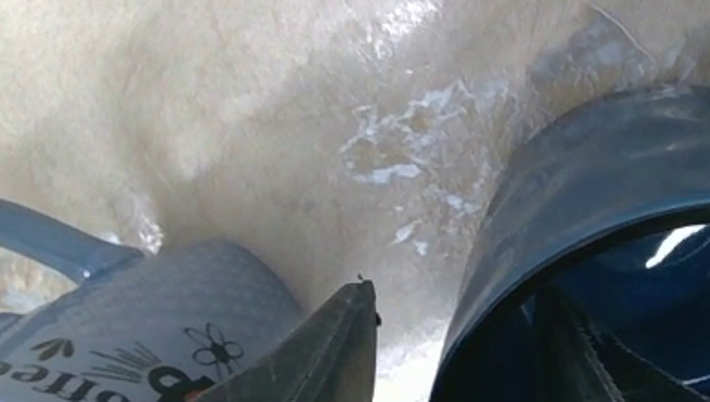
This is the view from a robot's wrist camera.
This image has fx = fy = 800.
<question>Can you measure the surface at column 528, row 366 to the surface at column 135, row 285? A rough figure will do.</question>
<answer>0.08 meters.</answer>
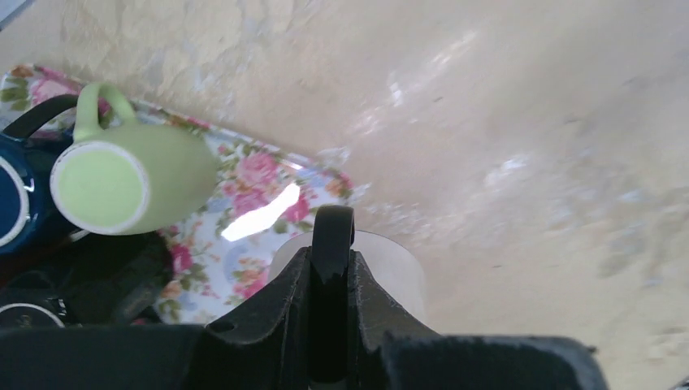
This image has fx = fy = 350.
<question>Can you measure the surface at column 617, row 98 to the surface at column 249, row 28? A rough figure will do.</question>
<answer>0.35 meters.</answer>
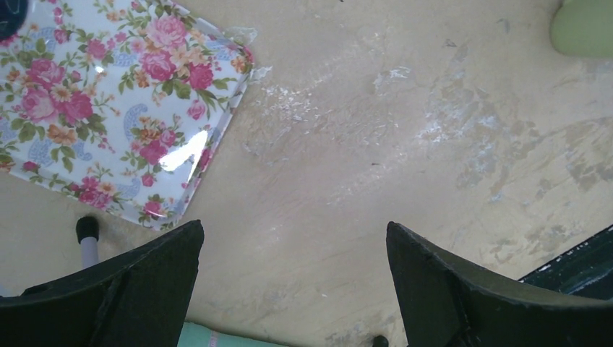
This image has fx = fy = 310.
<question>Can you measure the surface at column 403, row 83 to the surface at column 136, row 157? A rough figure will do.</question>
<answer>0.30 meters.</answer>
